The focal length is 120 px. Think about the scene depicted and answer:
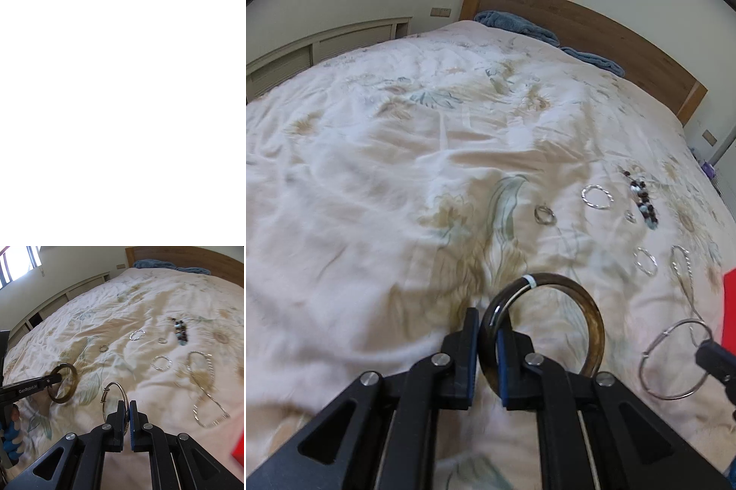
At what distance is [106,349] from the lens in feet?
0.880

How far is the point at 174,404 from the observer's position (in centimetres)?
15.7

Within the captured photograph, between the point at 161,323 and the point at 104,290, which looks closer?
the point at 161,323

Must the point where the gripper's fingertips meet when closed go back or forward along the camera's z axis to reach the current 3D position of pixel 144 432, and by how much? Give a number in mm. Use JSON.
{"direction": "back", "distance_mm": 54}

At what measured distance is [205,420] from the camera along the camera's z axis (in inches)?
5.02

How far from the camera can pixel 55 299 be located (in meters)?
1.136

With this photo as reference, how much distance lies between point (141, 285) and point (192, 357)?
0.669m

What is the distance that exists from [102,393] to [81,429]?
7.4 cm

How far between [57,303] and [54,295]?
145 mm

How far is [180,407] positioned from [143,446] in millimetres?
116

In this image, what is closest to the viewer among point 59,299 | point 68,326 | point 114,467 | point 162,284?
point 114,467

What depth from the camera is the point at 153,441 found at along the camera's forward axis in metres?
0.061

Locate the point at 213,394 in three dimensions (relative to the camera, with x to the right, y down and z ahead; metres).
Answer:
(0.152, 0.043, 0.145)

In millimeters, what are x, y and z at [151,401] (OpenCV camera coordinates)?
(45, 52, 169)

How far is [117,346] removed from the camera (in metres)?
0.266

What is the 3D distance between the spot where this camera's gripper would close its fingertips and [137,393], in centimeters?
6.1

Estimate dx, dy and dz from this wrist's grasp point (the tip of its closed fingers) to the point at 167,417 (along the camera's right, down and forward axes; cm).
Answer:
(6.0, 2.9, 2.3)

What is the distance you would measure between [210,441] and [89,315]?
482mm

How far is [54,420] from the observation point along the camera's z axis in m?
0.186

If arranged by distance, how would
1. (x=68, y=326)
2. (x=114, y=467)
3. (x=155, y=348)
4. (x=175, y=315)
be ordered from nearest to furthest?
1. (x=114, y=467)
2. (x=155, y=348)
3. (x=175, y=315)
4. (x=68, y=326)

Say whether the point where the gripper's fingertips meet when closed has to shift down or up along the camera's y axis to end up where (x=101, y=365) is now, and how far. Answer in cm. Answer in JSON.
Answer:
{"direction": "up", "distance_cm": 4.9}

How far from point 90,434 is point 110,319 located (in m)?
0.301

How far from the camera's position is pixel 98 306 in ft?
1.400

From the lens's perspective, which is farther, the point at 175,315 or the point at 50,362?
the point at 175,315

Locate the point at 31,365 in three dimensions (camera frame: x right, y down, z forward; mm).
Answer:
(-313, -13, 308)

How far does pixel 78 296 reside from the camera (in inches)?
33.28

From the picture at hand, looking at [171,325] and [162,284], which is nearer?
[171,325]
